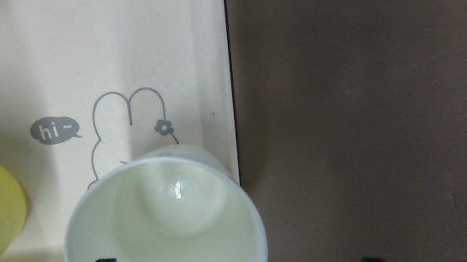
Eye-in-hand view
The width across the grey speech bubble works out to 16 mm.
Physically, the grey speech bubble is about 29 mm in length.
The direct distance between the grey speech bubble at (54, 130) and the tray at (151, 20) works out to 84 mm.
